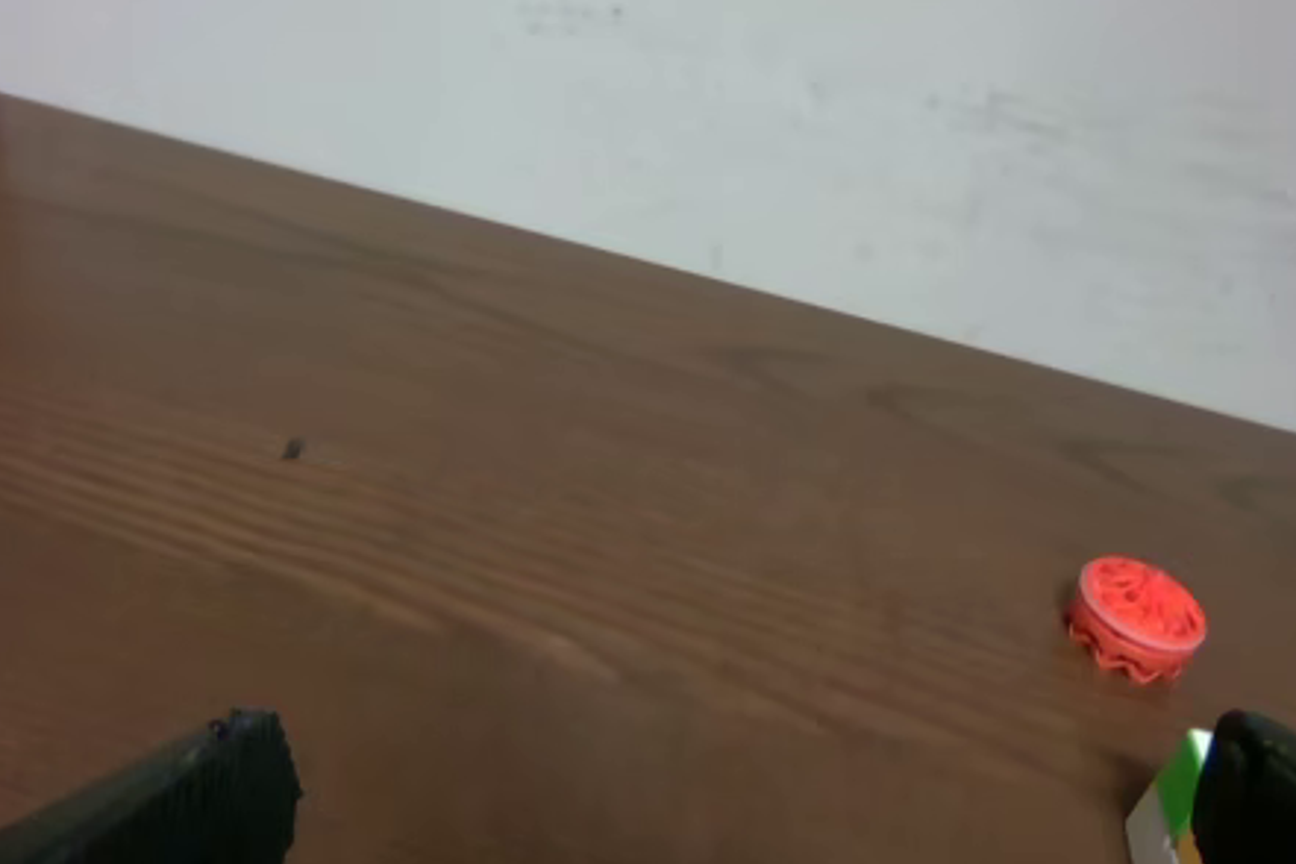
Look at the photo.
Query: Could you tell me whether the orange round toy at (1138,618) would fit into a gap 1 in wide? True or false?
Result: false
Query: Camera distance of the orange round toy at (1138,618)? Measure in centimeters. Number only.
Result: 37.5
